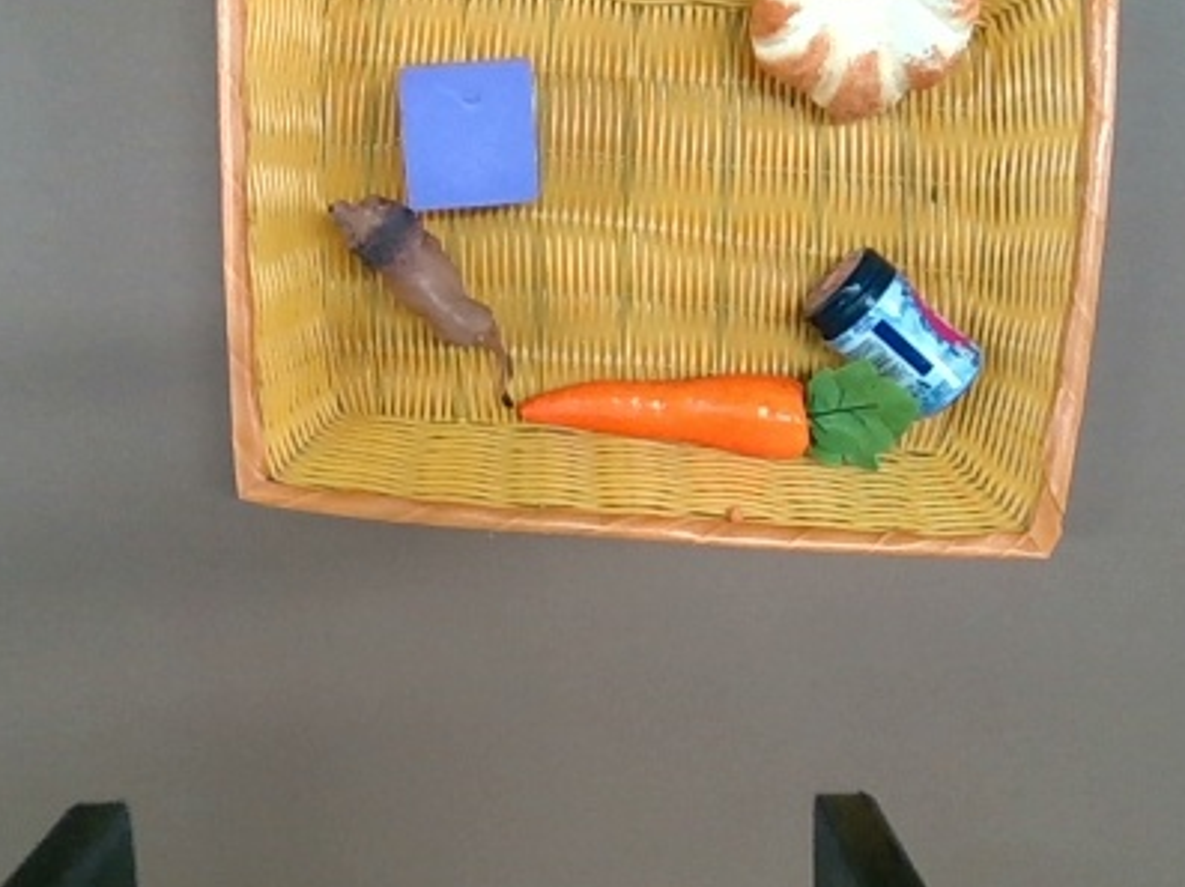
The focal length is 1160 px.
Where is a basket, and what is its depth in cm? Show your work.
Position in the image: (705, 192)
Endpoints: (224, 190), (1102, 244)
Size in the image = sqrt((1102 - 224)^2 + (244 - 190)^2) = 880 px
Real size ≈ 39.4 cm
Depth = focal length * real size / size in the image = 1160 * 39.4 / 880 = 51.9 cm
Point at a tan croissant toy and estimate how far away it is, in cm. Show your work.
Position in the image: (864, 43)
Endpoints: (753, 35), (971, 31)
Size in the image = sqrt((971 - 753)^2 + (35 - 31)^2) = 218 px
Real size ≈ 9.5 cm
Depth = focal length * real size / size in the image = 1160 * 9.5 / 218 = 50.6 cm
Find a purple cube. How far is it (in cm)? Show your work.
Position in the image: (467, 111)
Endpoints: (465, 65), (474, 208)
Size in the image = sqrt((474 - 465)^2 + (208 - 65)^2) = 143 px
Real size ≈ 6.2 cm
Depth = focal length * real size / size in the image = 1160 * 6.2 / 143 = 50.3 cm
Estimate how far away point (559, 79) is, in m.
0.565
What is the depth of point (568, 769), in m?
0.634
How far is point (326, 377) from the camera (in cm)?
58.8
